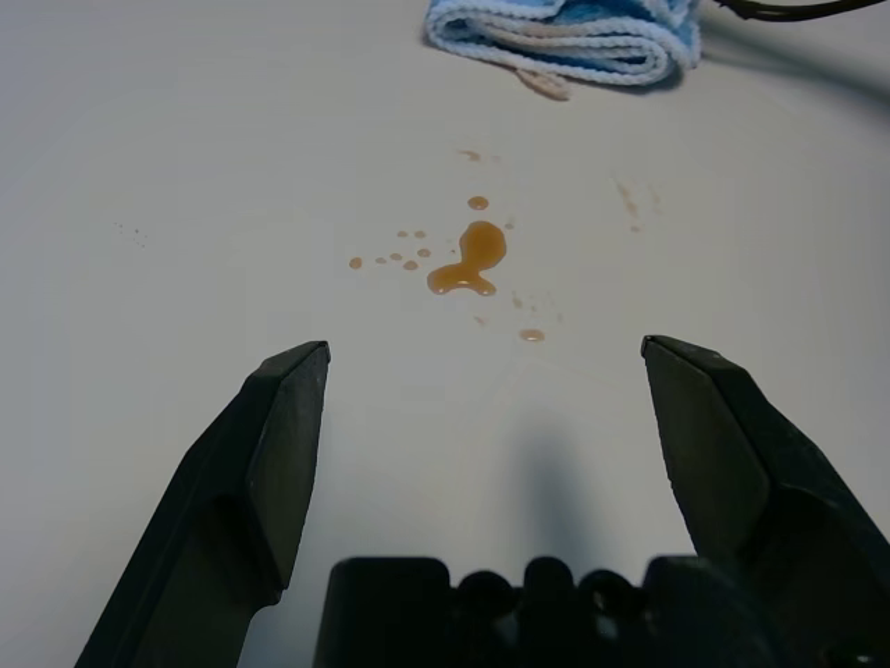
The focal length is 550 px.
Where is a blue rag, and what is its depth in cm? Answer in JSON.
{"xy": [616, 42], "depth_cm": 33.1}
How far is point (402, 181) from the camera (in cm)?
25.3
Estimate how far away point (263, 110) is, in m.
0.274
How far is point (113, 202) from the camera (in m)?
0.216
